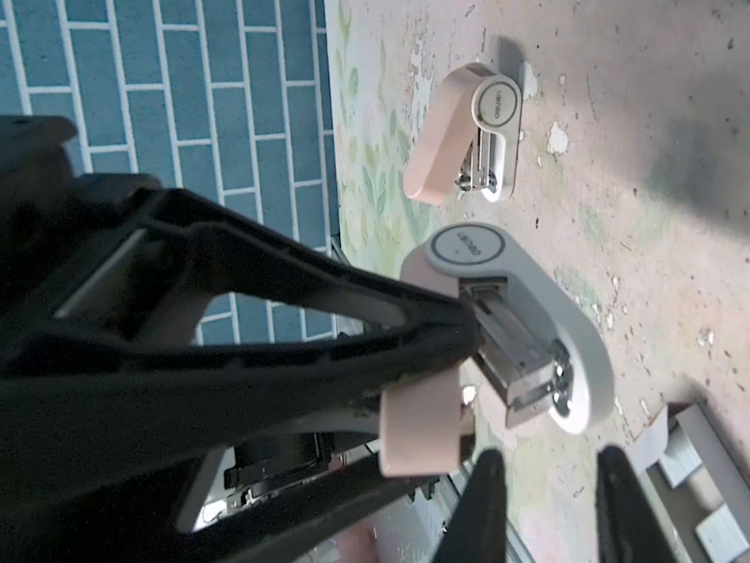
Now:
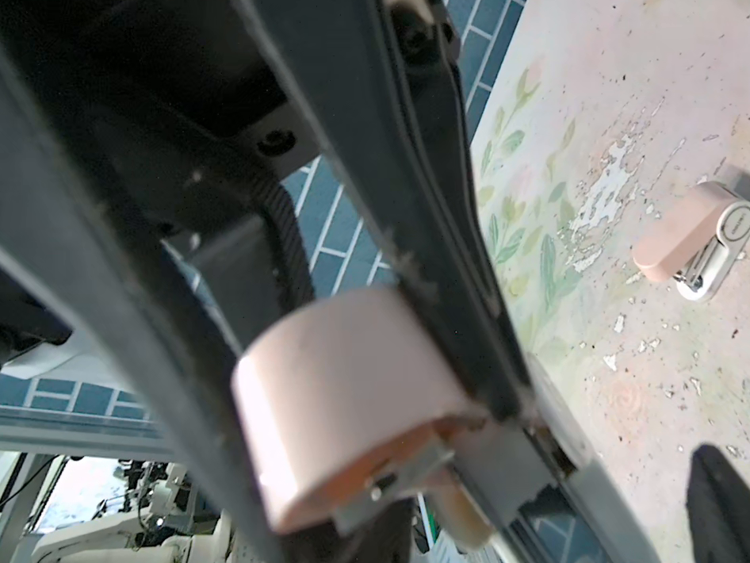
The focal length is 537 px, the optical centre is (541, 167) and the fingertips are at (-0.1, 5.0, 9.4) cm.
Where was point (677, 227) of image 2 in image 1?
[433, 138]
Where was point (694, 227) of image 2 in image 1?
[445, 131]
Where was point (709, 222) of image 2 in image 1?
[462, 117]
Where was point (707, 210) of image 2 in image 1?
[453, 105]
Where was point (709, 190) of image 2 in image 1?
[457, 80]
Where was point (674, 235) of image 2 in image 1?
[432, 148]
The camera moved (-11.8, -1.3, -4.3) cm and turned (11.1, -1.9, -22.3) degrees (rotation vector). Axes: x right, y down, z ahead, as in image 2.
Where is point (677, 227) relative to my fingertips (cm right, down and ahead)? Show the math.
Same point in image 1: (433, 138)
Lens distortion: small
With the camera's turn undone = (433, 138) rotated by (-11.1, 1.9, 22.3) degrees = (450, 204)
Disparity in x = 450 − 677 = -227 px
Pixels from centre = 450 − 541 = -91 px
Depth = (focal length × move right − pixels from centre × move ahead) / disparity = (537 × (-11.8) − (-91) × (-4.3)) / (-227) = (-6336.6 − 391.3) / (-227) = -6727.9 / (-227) = 29.6 cm
Right of the camera ≈ 7.4 cm
Down from the camera ≈ 3.1 cm
From the fingertips = (right, down, depth) − fingertips = (7.4, 3.1, 29.6) − (-0.1, 5.0, 9.4) = (7.5, -1.9, 20.2) cm
Would the fingertips close on that exact spot? no
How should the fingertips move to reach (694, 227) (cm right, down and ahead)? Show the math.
Same point in image 1: (445, 131)
Lens distortion: small
With the camera's turn undone = (445, 131) rotated by (-11.1, 1.9, 22.3) degrees = (464, 202)
Disparity in x = 464 − 694 = -230 px
Pixels from centre = 464 − 541 = -77 px
Depth = (focal length × move right − pixels from centre × move ahead) / disparity = (537 × (-11.8) − (-77) × (-4.3)) / (-230) = (-6336.6 − 331.1) / (-230) = -6667.7 / (-230) = 29.0 cm
Right of the camera ≈ 8.2 cm
Down from the camera ≈ 3.0 cm
From the fingertips = (right, down, depth) − fingertips = (8.2, 3.0, 29.0) − (-0.1, 5.0, 9.4) = (8.3, -2.0, 19.6) cm
Would the fingertips close on that exact spot? no
